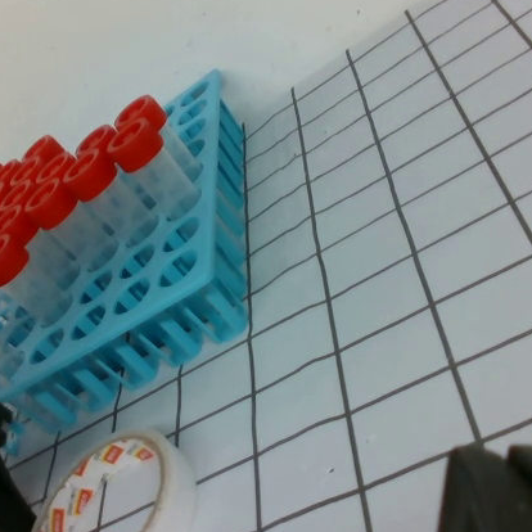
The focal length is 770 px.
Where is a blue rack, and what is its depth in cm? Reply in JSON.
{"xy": [170, 292], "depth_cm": 37.1}
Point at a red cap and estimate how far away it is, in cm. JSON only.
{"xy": [4, 258], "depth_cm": 40.6}
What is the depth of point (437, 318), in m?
0.323
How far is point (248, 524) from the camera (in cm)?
31.2
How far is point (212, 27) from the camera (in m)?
0.533
